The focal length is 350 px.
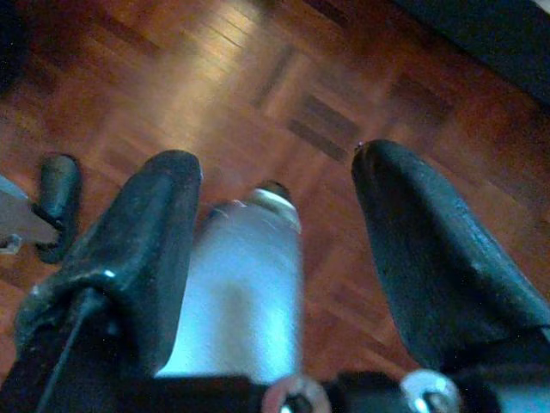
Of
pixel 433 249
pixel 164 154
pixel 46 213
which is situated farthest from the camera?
pixel 46 213

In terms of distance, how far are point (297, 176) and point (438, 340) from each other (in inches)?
22.86

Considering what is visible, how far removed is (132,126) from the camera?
61.9 cm

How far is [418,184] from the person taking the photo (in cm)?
6.8

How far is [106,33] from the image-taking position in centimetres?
59.4

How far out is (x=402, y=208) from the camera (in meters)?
0.068

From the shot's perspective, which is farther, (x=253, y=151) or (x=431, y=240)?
(x=253, y=151)

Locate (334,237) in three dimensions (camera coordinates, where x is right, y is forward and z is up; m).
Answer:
(0.121, 0.657, -0.066)

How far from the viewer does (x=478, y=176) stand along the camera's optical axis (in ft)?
2.093

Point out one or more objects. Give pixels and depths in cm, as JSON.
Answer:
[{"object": "floor", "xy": [284, 77], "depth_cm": 60.6}]

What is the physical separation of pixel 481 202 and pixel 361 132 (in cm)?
26.9

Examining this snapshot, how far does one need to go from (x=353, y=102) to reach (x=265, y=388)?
618 mm

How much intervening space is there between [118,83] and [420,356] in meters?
0.661

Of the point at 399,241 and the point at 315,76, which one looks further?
the point at 315,76

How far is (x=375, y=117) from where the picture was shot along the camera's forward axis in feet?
2.030

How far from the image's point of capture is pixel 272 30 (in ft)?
1.943

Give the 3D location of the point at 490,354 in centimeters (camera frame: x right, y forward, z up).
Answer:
(3.9, 6.0, -2.7)

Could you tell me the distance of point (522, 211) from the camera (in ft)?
2.134
